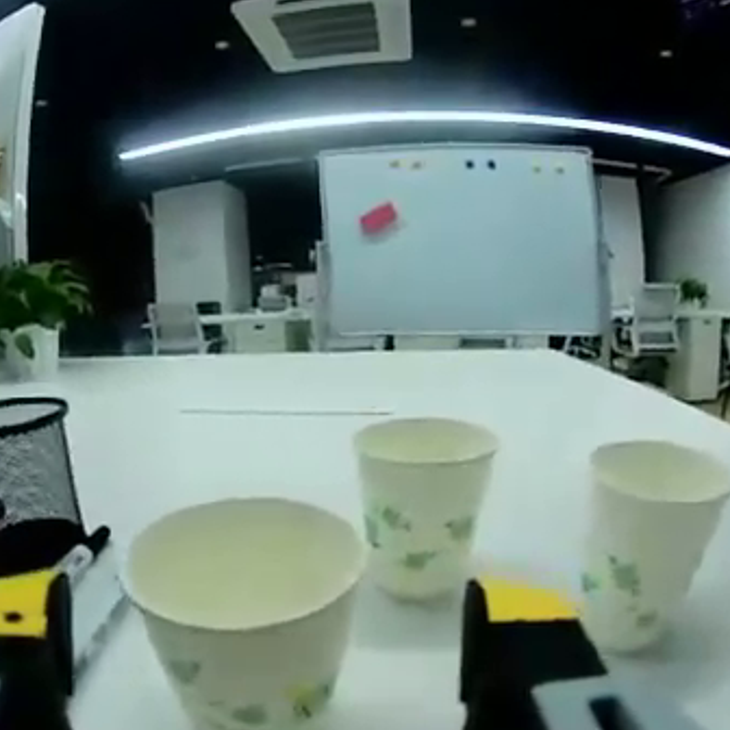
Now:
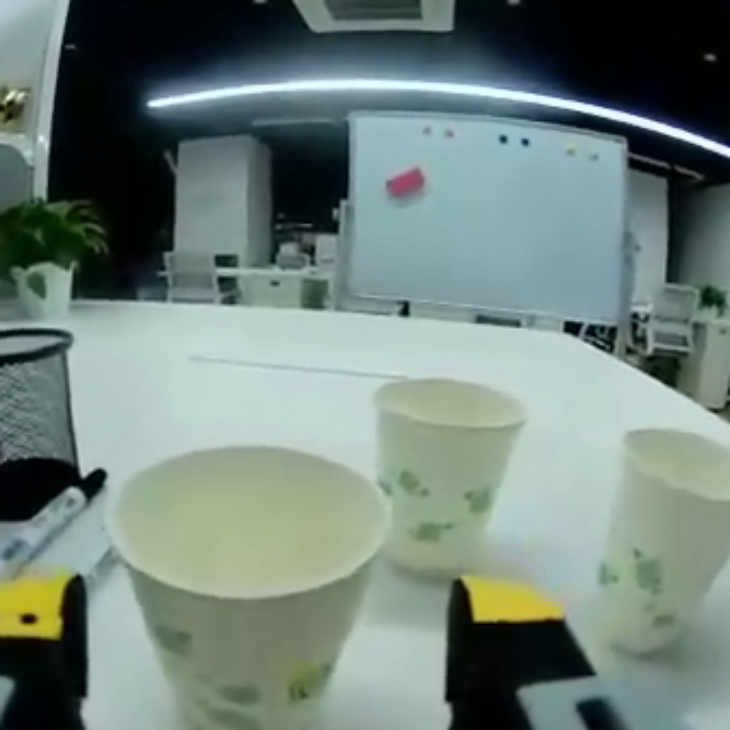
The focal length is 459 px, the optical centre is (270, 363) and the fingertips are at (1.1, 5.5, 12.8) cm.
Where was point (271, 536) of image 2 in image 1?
[266, 577]
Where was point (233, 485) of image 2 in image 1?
[229, 535]
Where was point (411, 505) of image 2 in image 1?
[396, 538]
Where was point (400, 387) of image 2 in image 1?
[377, 430]
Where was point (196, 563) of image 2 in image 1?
[200, 603]
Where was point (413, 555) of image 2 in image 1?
[401, 582]
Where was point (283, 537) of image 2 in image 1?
[277, 577]
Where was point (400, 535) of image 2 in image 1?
[386, 566]
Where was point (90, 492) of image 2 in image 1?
[96, 548]
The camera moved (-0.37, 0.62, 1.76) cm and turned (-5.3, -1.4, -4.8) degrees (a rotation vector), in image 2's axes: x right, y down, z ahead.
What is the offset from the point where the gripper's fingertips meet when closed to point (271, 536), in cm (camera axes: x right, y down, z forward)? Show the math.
In image 1: (266, 577)
Lens distortion: too large to triangulate
Estimated depth ≈ 14.1 cm
Right of the camera ≈ 0.0 cm
Down from the camera ≈ 5.6 cm
Offset = (right, down, depth) − fingertips = (0.0, 5.6, 14.1) − (1.1, 5.5, 12.8) = (-1.1, 0.1, 1.3) cm
Between the fingers? maybe
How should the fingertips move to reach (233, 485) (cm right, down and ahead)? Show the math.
In image 1: (229, 535)
Lens distortion: small
Corrected for the turn = (229, 535) rotated by (5.3, 1.4, 4.8) degrees = (229, 484)
Parallax in x = 229 − 233 = -4 px, too small to triangulate
Estimated depth ≈ 14.3 cm
Right of the camera = (x − centre x) × depth / focal length = (233 − 270) × 14.3 / 459 = -1.2 cm
Down from the camera = (y − centre y) × depth / focal length = (485 − 363) × 14.3 / 459 = 3.8 cm
Offset = (right, down, depth) − fingertips = (-1.2, 3.8, 14.3) − (1.1, 5.5, 12.8) = (-2.3, -1.7, 1.5) cm
Between the fingers? no
